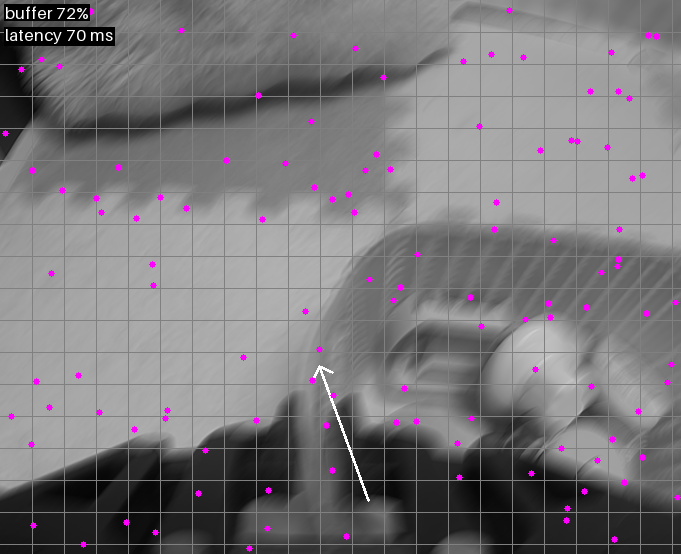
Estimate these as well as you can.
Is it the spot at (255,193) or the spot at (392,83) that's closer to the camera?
The spot at (255,193)
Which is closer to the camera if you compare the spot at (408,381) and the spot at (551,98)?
The spot at (408,381)
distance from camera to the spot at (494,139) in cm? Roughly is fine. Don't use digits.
Thirty-five centimetres
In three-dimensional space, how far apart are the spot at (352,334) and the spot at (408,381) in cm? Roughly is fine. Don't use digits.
Six centimetres
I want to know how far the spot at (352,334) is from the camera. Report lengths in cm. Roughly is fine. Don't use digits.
Twenty centimetres
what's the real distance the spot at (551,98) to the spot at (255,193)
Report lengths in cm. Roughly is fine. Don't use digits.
Twenty-eight centimetres
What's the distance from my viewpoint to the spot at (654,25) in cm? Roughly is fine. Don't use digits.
Forty centimetres
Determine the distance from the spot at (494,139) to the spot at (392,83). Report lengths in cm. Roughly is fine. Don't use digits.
Ten centimetres
